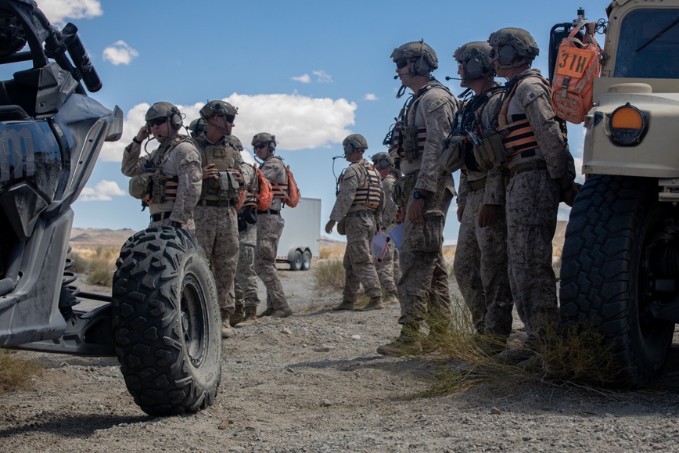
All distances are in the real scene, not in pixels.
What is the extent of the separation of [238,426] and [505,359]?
1642 mm

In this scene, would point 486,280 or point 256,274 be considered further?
point 256,274

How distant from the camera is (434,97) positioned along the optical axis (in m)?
6.51

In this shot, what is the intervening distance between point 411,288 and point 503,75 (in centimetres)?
171

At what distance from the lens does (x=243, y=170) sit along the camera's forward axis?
939cm

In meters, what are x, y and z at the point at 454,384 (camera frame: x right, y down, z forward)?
(0.61, 0.83, 4.43)

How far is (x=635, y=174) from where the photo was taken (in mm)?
3917

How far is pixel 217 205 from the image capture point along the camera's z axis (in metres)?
8.16

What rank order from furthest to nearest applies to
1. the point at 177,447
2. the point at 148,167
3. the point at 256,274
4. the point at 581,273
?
the point at 256,274 → the point at 148,167 → the point at 581,273 → the point at 177,447

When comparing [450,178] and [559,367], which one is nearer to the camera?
[559,367]

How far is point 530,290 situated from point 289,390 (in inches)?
62.8

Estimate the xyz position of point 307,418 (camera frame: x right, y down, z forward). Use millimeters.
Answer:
(-157, 955, 4176)

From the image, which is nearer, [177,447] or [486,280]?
[177,447]

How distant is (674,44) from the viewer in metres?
5.19

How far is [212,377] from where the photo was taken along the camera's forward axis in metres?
4.42

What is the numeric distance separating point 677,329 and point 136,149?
5.27 m

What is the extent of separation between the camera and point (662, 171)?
12.7 ft

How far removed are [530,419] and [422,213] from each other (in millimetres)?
2902

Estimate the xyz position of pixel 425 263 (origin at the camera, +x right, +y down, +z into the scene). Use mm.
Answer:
(658, 280, 6387)

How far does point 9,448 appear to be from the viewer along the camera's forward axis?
3.70 m

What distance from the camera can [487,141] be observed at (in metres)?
5.45

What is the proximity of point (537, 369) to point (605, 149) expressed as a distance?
1.19 m

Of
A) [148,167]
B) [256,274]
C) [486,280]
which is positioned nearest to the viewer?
[486,280]
